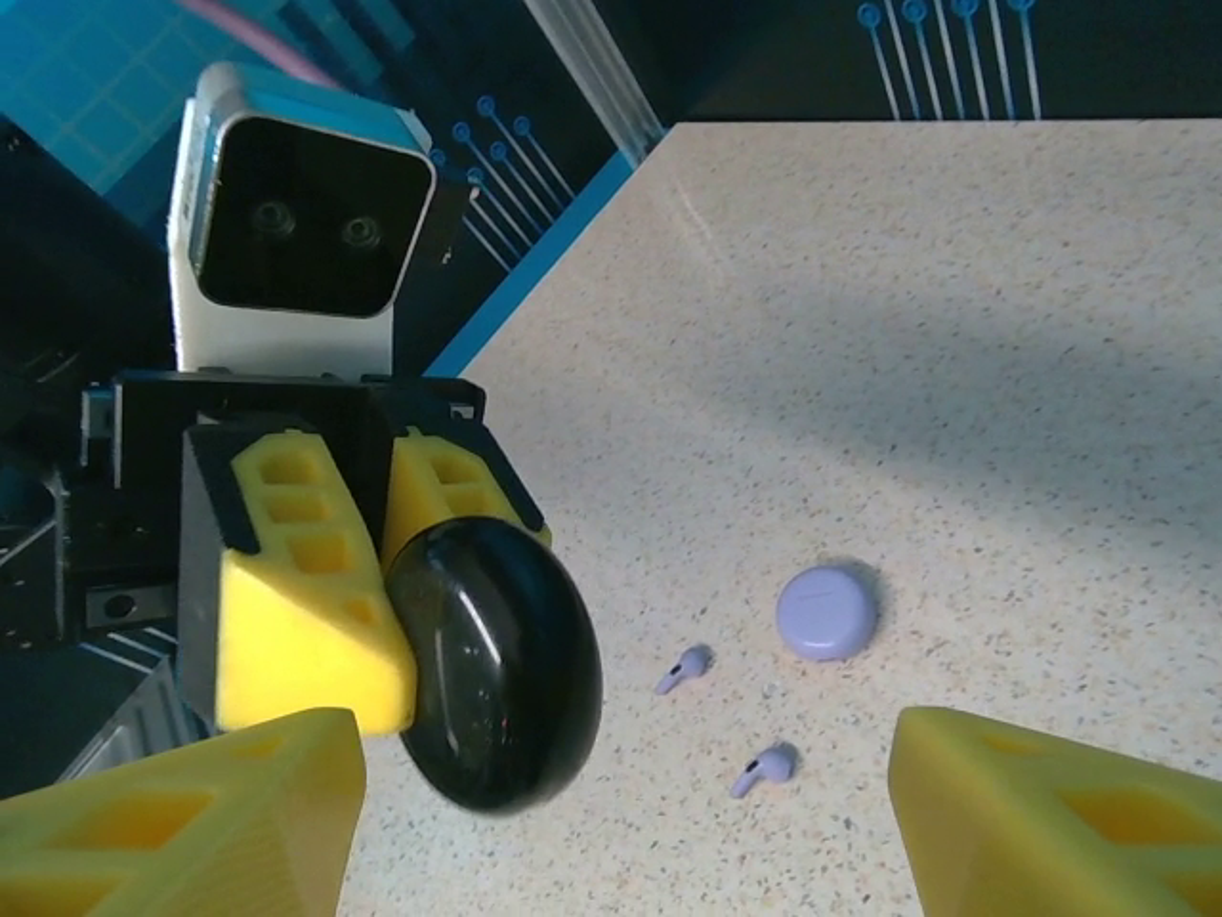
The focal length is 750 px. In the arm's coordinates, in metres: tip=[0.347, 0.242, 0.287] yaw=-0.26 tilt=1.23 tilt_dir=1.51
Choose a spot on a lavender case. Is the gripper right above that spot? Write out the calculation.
Lavender case: pixel (827, 614)
Spot straight below the gripper: below the picture
Offset right in the picture ≈ -0.027 m
Offset up in the picture ≈ 0.153 m
Picture right, in the arm's axes = (cos(yaw), sin(yaw)) = (cos(-0.26), sin(-0.26)) = (0.966, -0.257)
Picture up, in the arm's axes = (-sin(yaw), cos(yaw)) = (0.257, 0.966)
Move = offset right × picture right + offset up × picture up = -0.027 × (0.966, -0.257) + 0.153 × (0.257, 0.966) = (0.013, 0.155) m
Target = tip + move = (0.347, 0.242) + (0.013, 0.155) = (0.360, 0.397) m
Length of the move = √(0.013² + 0.155²) = 0.156 m
Lined up (within 0.02 m)? 0.156 ≥ 0.02, so no
